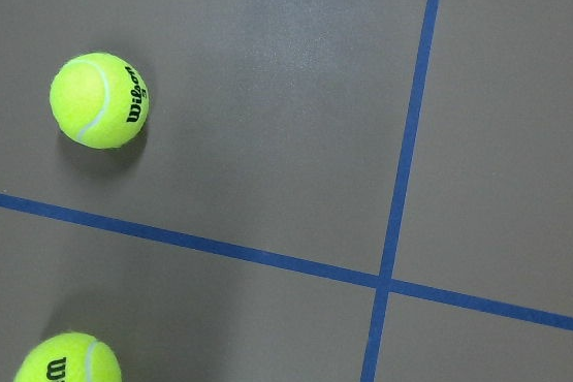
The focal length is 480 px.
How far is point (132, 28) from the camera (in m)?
0.394
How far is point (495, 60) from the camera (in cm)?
39.6
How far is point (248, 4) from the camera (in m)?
0.399
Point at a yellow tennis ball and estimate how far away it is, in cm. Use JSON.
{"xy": [98, 96], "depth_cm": 32.0}
